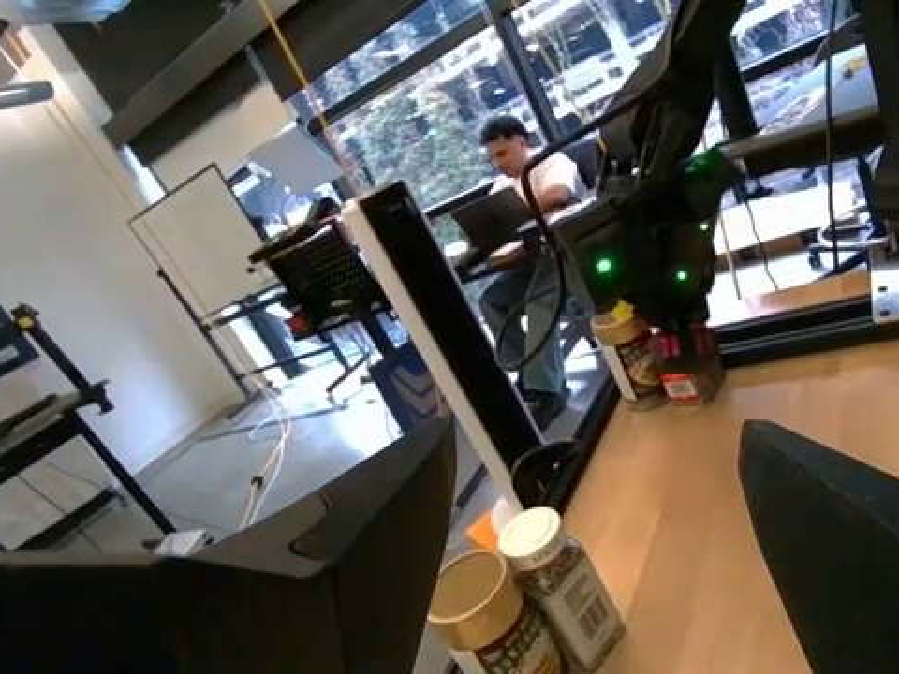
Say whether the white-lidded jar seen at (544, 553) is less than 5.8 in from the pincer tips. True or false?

False

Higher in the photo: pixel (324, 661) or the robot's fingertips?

The robot's fingertips

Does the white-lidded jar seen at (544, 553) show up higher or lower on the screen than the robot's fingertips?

Lower

